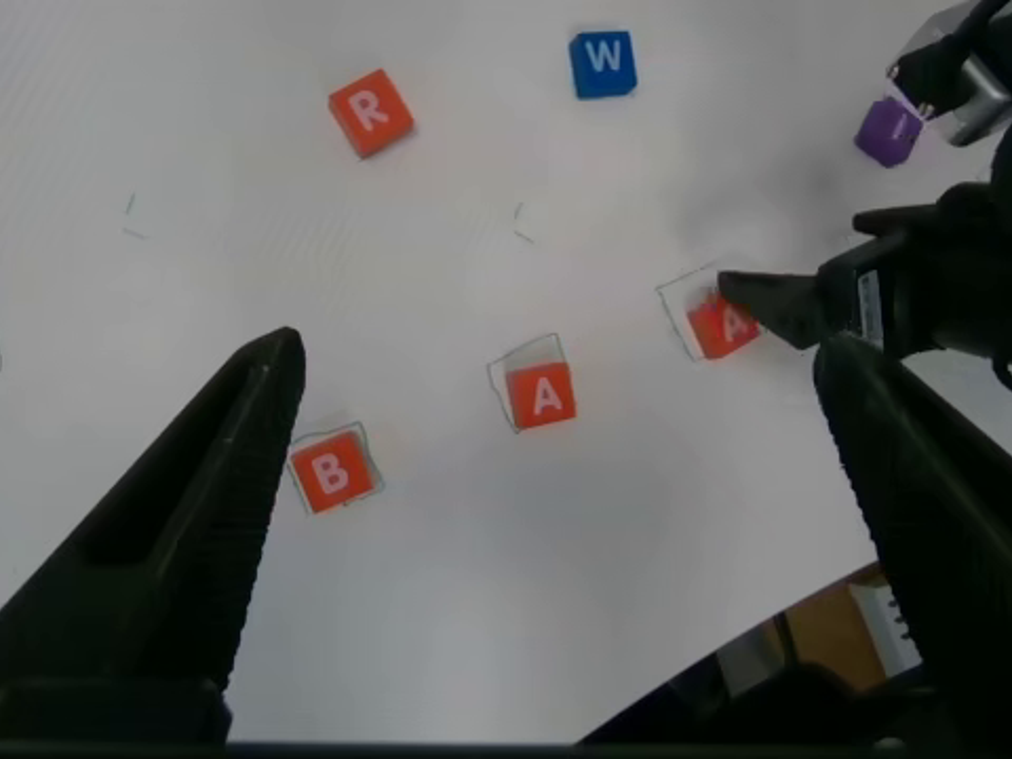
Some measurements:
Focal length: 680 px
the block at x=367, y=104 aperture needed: 3.0 cm
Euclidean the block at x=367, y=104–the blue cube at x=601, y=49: 12.7 cm
